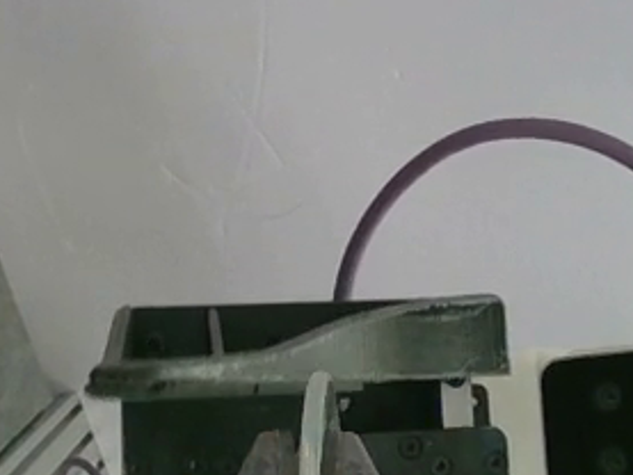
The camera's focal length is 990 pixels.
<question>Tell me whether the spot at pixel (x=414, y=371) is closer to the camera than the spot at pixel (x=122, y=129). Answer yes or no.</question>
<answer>yes</answer>
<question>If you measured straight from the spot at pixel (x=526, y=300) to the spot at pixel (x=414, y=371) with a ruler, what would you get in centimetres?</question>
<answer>62.9 cm</answer>
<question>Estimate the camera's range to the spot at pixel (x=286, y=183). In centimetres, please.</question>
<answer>85.0 cm</answer>
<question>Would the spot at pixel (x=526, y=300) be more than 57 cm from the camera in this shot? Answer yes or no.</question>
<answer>yes</answer>
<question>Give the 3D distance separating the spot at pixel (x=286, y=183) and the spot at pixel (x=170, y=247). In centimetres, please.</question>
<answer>12.0 cm</answer>
